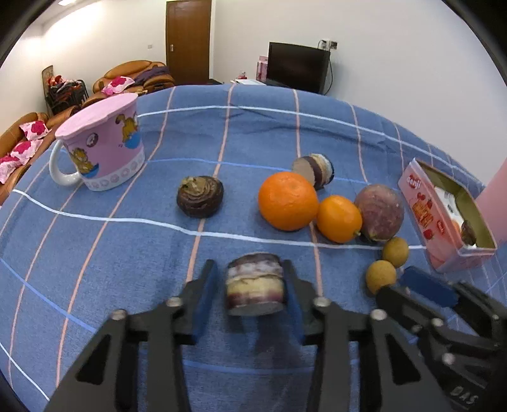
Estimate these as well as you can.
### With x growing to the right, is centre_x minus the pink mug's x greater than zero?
Yes

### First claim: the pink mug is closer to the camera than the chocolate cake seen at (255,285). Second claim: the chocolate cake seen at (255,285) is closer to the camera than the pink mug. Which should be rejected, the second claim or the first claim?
The first claim

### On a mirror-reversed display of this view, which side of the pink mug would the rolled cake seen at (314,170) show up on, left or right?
Left

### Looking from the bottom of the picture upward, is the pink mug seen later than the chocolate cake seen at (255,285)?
Yes

